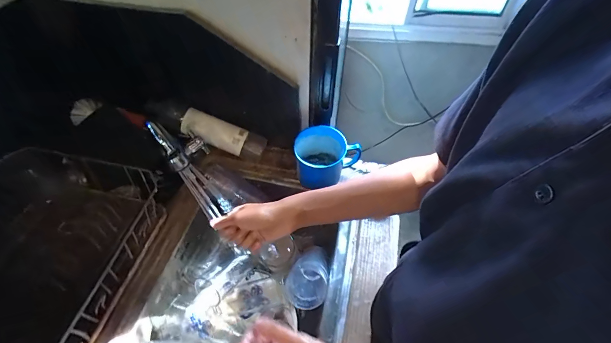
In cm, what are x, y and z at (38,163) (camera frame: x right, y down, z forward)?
(-53.3, -1.6, 59.9)

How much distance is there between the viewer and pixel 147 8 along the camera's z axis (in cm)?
53.5

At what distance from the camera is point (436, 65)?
1.205m

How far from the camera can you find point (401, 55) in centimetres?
117.3

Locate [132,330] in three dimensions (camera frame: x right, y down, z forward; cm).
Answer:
(-29.6, 27.2, 51.3)

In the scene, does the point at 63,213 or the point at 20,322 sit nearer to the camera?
the point at 20,322

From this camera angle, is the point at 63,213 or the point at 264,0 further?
the point at 63,213

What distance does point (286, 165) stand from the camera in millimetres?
766

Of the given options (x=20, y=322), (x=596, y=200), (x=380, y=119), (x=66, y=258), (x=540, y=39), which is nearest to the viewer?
(x=596, y=200)

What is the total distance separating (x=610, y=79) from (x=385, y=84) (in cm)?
114.6

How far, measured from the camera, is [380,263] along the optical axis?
1.914ft

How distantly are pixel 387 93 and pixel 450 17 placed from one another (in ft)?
1.132

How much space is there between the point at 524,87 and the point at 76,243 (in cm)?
72.0

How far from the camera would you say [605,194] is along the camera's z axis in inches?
5.77

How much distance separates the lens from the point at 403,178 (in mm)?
461

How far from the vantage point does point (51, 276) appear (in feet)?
1.699

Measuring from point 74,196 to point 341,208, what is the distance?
53.7 cm

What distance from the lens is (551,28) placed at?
22.8cm

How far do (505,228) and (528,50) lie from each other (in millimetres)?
155

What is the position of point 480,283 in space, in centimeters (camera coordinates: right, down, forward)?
(12.1, 7.7, 20.7)

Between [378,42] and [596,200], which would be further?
[378,42]

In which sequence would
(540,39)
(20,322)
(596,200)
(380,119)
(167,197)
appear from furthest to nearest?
(380,119)
(167,197)
(20,322)
(540,39)
(596,200)

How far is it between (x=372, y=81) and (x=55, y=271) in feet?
4.107
